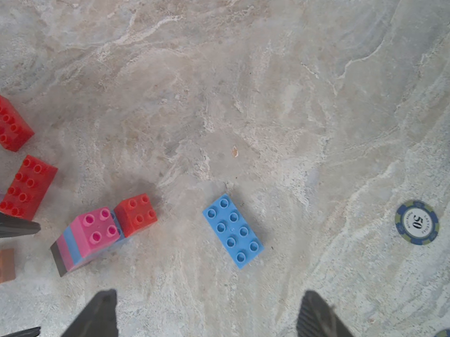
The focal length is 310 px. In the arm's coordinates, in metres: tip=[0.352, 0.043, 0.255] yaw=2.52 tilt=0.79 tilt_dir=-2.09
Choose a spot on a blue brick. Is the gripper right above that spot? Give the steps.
Blue brick: at (240, 243)
Spot straight below the gripper: (228, 259)
Gap right in the image ≈ 0.013 m
Gap up in the image ≈ 0.015 m
Image right, in the arm's axes = (cos(yaw), sin(yaw)) = (cos(2.52), sin(2.52)) = (-0.813, 0.582)
Image up, in the arm's axes = (-sin(yaw), cos(yaw)) = (-0.582, -0.813)
Move = gap right * image right + gap up * image up = 0.013 * (-0.813, 0.582) + 0.015 * (-0.582, -0.813) = (-0.019, -0.005) m
Goal = tip + move = (0.352, 0.043) + (-0.019, -0.005) = (0.333, 0.038) m
Length of the move = sqrt((-0.019)^2 + (-0.005)^2) = 0.01965 m
Lined up (within 0.02 m)? 0.01965 < 0.02, so yes
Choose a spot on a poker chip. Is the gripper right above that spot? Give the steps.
Poker chip: at (415, 216)
Spot straight below the gripper: (228, 259)
Gap right in the image ≈ 0.190 m
Gap up in the image ≈ 0.040 m
Image right, in the arm's axes = (cos(yaw), sin(yaw)) = (cos(2.52), sin(2.52)) = (-0.813, 0.582)
Image up, in the arm's axes = (-sin(yaw), cos(yaw)) = (-0.582, -0.813)
Move = gap right * image right + gap up * image up = 0.190 * (-0.813, 0.582) + 0.040 * (-0.582, -0.813) = (-0.178, 0.078) m
Goal = tip + move = (0.352, 0.043) + (-0.178, 0.078) = (0.174, 0.121) m
Length of the move = sqrt((-0.178)^2 + 0.078^2) = 0.194 m
Lined up (within 0.02 m)? 0.194 >= 0.02, so no
